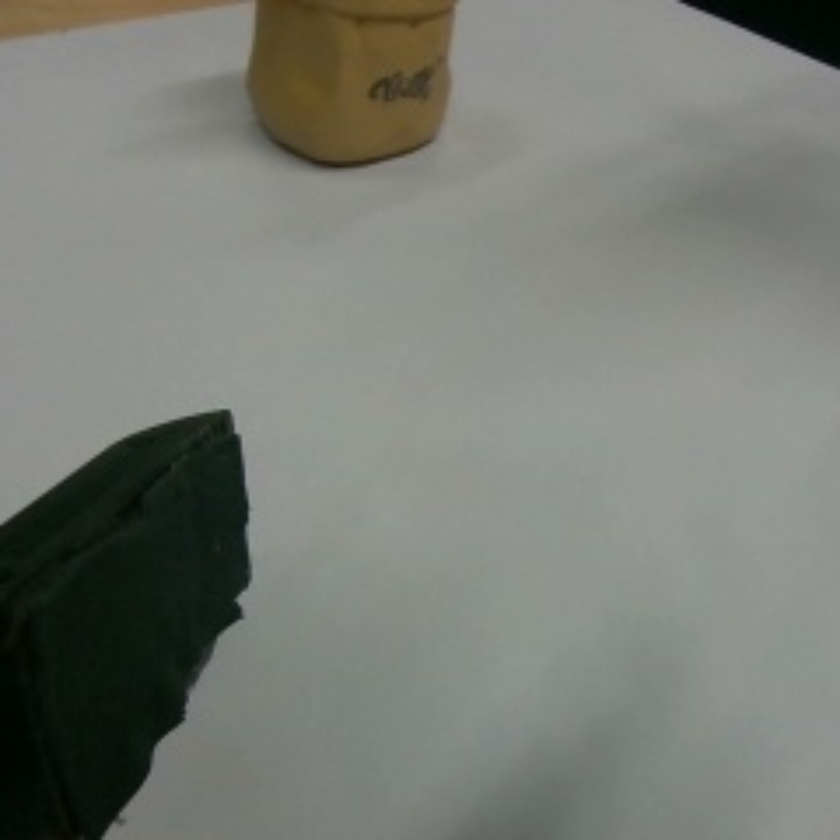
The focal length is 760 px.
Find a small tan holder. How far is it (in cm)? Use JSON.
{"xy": [351, 82], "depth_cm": 28.9}
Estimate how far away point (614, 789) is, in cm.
16.2
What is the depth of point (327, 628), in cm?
17.4
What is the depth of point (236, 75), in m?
0.35
